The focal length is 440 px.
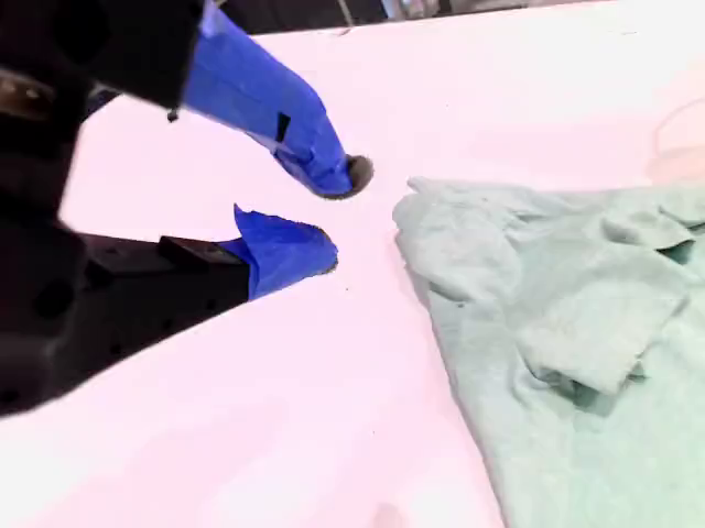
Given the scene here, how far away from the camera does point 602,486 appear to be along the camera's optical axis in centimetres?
13.7

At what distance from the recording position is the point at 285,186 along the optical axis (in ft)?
0.995

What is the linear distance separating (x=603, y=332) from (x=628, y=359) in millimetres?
12

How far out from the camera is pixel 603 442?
0.469 feet

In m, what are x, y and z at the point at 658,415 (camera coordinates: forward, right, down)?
(0.141, 0.099, 0.048)

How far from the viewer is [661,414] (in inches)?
5.54

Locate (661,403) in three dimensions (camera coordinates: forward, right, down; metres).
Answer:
(0.142, 0.101, 0.044)

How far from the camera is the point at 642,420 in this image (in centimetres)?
14.2

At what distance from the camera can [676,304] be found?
15.1cm

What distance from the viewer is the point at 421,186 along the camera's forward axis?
22.6 centimetres

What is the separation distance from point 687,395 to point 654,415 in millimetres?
12

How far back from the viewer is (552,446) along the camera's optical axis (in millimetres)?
147

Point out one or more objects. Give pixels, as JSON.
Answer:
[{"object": "shirt", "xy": [573, 331]}]
